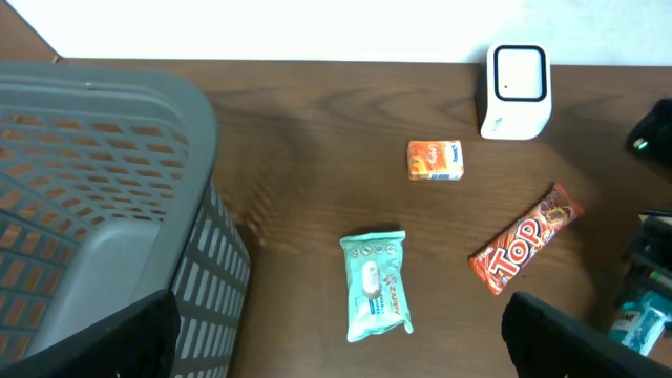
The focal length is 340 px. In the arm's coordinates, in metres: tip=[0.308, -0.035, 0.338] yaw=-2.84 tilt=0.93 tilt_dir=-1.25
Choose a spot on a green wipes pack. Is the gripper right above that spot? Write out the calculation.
Green wipes pack: at (379, 311)
Spot straight below the gripper: (342, 352)
Gap right in the image ~ 0.043 m
Gap up in the image ~ 0.042 m
Image right, in the arm's axes = (cos(yaw), sin(yaw)) = (cos(-2.84), sin(-2.84)) = (-0.955, -0.297)
Image up, in the arm's axes = (-sin(yaw), cos(yaw)) = (0.297, -0.955)
Move = gap right * image right + gap up * image up = 0.043 * (-0.955, -0.297) + 0.042 * (0.297, -0.955) = (-0.029, -0.053) m
New position = tip + move = (0.308, -0.035) + (-0.029, -0.053) = (0.279, -0.088) m
Length of the move = sqrt((-0.029)**2 + (-0.053)**2) = 0.060 m
Lined up (within 0.02 m)? 0.060 >= 0.02, so no
